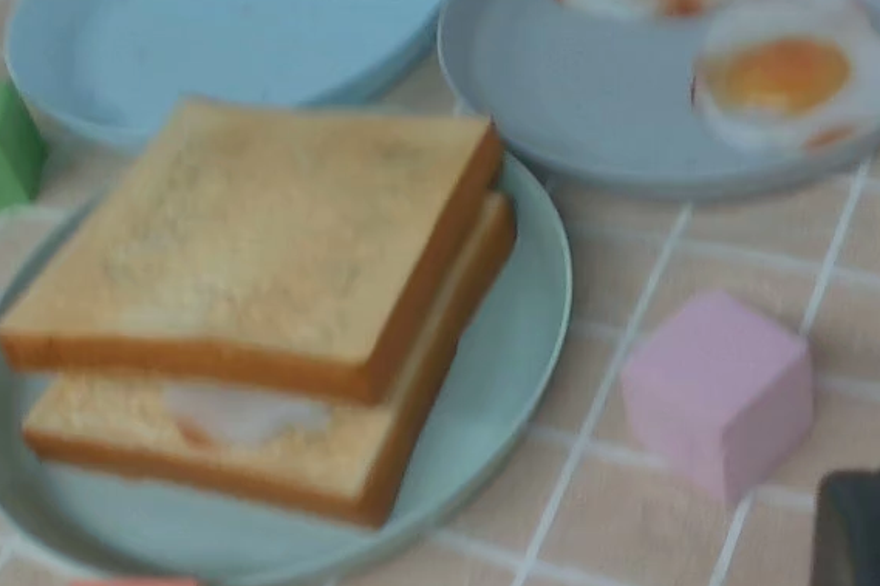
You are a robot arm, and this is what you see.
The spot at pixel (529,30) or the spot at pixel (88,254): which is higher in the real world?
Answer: spot at pixel (88,254)
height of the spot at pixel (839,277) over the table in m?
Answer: 0.000
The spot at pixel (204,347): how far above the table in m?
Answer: 0.048
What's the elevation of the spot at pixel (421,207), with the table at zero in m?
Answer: 0.045
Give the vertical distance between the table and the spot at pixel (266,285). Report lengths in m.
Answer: 0.048
